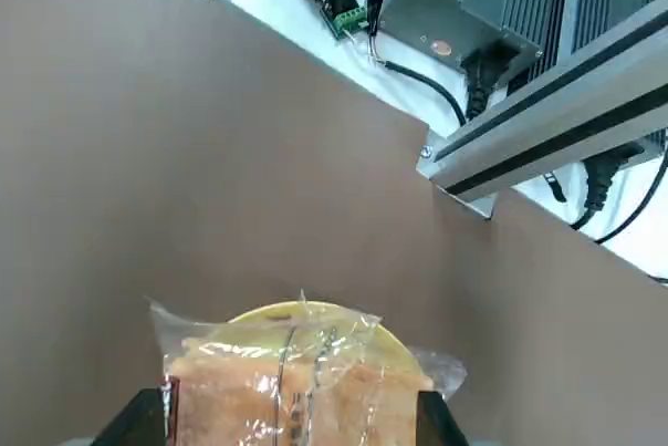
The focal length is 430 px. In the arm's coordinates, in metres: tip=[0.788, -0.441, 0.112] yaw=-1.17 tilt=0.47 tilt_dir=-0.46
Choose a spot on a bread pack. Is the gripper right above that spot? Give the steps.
Bread pack: pixel (291, 401)
Where the gripper would land: (276, 388)
Offset right in the image ≈ 0.007 m
Offset up in the image ≈ -0.006 m
Image right, in the arm's axes = (cos(yaw), sin(yaw)) = (cos(-1.17), sin(-1.17)) = (0.390, -0.921)
Image up, in the arm's axes = (-sin(yaw), cos(yaw)) = (0.921, 0.390)
Move = offset right · image right + offset up · image up = 0.007 · (0.390, -0.921) + (-0.006) · (0.921, 0.390) = (-0.003, -0.009) m
Target = tip + move = (0.788, -0.441) + (-0.003, -0.009) = (0.785, -0.450) m
Distance to move = √((-0.003)² + (-0.009)²) = 0.009 m
Lined up (within 0.02 m)? 0.009 < 0.02, so yes
